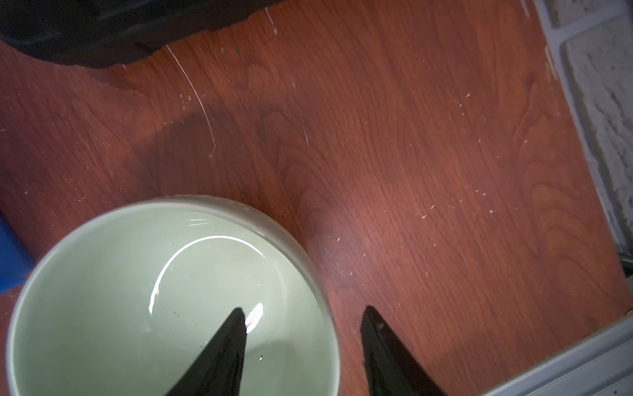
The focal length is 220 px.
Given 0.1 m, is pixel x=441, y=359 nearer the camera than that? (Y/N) N
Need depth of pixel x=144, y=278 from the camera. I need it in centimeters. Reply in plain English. Pixel x=144, y=278 has a depth from the camera of 15.2 cm.
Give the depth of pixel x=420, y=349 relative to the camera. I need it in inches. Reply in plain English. The depth of pixel x=420, y=349 is 7.3 in.
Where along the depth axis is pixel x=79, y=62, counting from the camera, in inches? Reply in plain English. The distance from the camera to pixel x=79, y=62 is 5.0 in.
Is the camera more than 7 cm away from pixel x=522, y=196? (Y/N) Y
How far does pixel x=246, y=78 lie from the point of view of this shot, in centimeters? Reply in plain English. In camera coordinates, pixel x=246, y=78 has a depth of 15.8 cm.
